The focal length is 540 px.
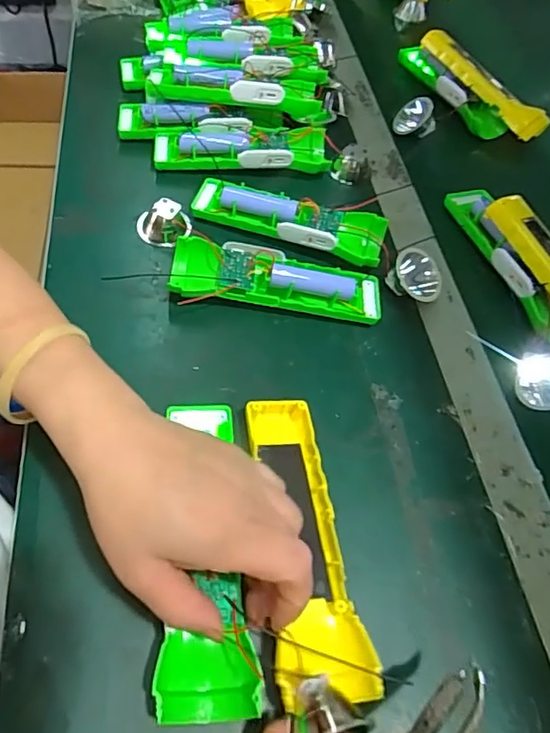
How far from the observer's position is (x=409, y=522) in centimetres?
36.5

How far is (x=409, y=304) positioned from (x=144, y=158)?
0.281 m

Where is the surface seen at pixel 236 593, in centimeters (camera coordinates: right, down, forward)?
(-2.2, 11.8, 30.5)

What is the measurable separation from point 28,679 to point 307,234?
1.120 feet

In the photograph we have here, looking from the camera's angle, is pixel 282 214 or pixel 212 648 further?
pixel 282 214

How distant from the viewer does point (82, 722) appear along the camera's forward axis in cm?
28.8

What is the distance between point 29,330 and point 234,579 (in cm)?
17.5

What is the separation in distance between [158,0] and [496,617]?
711mm

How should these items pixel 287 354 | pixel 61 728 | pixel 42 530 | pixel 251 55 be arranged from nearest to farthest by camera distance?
pixel 61 728, pixel 42 530, pixel 287 354, pixel 251 55

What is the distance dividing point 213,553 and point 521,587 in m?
0.213

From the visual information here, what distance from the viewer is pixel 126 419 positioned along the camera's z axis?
0.268 m

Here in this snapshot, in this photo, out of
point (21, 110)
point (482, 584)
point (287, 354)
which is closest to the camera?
point (482, 584)

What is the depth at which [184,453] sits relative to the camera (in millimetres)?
264

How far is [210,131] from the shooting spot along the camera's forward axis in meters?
0.469

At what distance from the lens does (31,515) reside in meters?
0.325

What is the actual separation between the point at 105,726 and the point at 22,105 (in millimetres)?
761

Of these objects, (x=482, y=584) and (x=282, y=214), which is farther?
(x=282, y=214)

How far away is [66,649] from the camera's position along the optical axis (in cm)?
29.8

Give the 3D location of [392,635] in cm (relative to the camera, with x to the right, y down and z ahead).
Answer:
(6.4, 14.8, 33.3)

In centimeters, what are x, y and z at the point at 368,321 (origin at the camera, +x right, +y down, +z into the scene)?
(7.1, -3.7, 42.2)

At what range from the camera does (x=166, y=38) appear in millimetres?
504

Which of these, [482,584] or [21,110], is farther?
[21,110]

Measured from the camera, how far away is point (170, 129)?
48.3cm
